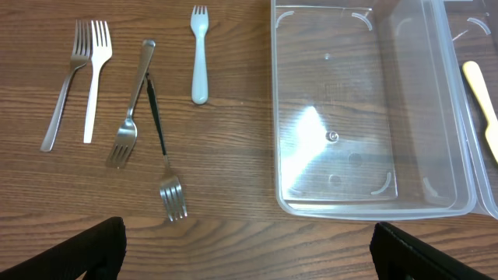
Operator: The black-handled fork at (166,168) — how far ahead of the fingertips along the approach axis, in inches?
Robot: About 7.9 inches
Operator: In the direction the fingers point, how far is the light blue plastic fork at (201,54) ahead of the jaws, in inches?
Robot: About 12.0 inches
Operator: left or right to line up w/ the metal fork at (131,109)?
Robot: Left
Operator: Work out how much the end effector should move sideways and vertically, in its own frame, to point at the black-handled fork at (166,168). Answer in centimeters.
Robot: 10.6 centimeters left, then 10.0 centimeters down
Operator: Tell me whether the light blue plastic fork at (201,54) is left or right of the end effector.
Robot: Left
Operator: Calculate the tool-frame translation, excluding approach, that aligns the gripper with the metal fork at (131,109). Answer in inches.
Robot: 6.2 inches left, then 1.5 inches down
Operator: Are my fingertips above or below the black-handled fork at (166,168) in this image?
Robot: Below
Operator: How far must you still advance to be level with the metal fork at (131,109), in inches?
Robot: About 9.7 inches
